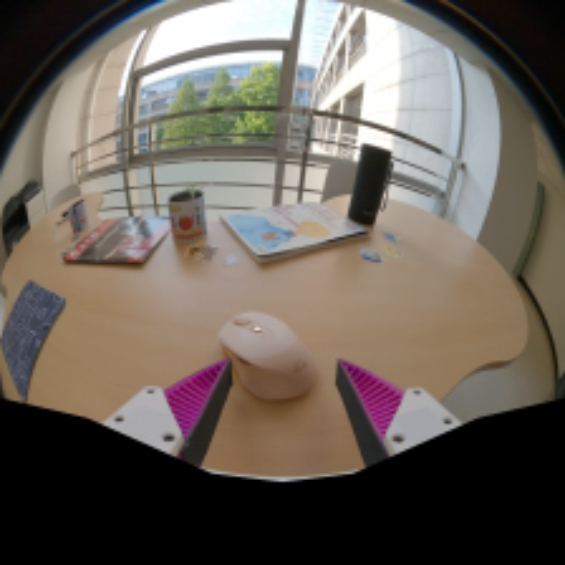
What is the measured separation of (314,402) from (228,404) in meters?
0.082

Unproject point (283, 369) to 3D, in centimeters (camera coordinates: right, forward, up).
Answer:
(0.1, 18.5, -7.8)

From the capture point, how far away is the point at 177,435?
64mm

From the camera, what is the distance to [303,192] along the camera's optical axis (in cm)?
161.5

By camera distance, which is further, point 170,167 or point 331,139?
point 170,167

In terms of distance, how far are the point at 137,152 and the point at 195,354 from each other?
225.8cm

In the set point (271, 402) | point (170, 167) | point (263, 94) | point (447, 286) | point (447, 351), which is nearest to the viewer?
point (271, 402)

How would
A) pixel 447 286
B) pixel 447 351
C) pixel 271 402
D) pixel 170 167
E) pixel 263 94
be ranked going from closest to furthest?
pixel 271 402
pixel 447 351
pixel 447 286
pixel 263 94
pixel 170 167

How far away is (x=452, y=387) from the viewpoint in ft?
0.633

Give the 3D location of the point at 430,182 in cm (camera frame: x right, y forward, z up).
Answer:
(136.5, 154.6, 91.7)

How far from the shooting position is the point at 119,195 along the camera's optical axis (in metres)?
1.723

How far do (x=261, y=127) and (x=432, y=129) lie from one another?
1832 millimetres

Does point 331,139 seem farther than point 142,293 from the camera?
Yes

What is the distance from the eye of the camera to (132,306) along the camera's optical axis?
0.255 metres

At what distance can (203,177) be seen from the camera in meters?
1.633

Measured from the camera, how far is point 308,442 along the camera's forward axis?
156 millimetres

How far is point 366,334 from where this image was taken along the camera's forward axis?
26.2 cm

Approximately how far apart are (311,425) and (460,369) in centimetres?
22.8

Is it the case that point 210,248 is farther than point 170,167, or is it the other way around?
point 170,167

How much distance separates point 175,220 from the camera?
36.5 cm

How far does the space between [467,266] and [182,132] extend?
2.026 m

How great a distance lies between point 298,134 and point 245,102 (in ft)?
1.688

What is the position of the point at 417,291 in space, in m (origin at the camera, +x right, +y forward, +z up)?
(0.240, 0.341, -0.017)
